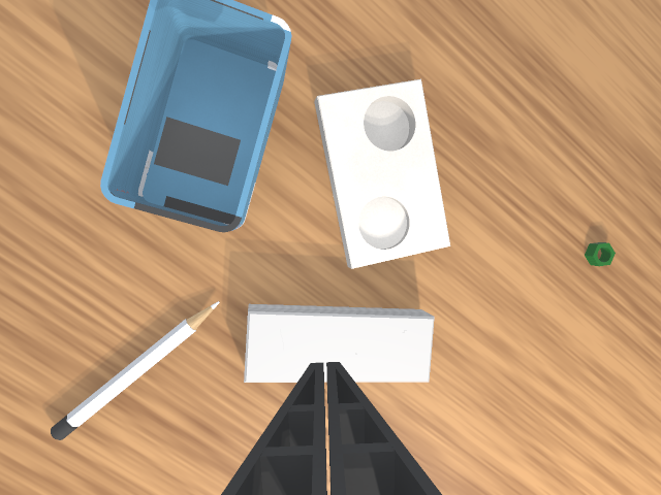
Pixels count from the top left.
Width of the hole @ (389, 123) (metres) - 0.027 metres
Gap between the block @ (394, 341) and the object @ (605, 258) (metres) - 0.104 metres
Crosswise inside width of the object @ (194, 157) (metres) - 0.047 metres
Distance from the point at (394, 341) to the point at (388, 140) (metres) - 0.103 metres
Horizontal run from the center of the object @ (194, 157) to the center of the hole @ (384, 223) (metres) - 0.095 metres
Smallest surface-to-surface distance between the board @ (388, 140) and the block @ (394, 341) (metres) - 0.021 metres
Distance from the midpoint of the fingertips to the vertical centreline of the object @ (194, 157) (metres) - 0.096 metres
